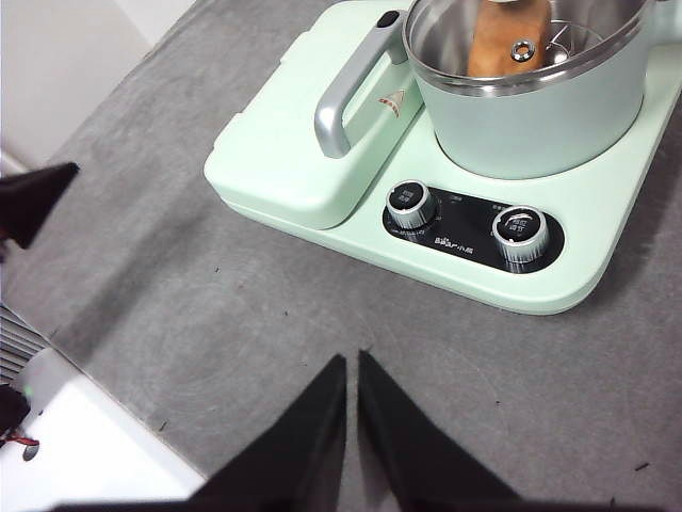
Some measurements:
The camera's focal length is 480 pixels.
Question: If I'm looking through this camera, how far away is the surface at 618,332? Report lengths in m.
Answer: It's roughly 0.321 meters from the lens.

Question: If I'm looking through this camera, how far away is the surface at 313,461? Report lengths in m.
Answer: It's roughly 0.076 meters from the lens.

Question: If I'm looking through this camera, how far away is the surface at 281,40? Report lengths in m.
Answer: It's roughly 0.713 meters from the lens.

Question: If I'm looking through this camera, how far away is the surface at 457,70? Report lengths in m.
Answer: It's roughly 0.358 meters from the lens.

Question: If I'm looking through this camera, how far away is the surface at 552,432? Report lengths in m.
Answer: It's roughly 0.305 meters from the lens.

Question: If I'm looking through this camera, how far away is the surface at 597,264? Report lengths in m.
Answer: It's roughly 0.296 meters from the lens.

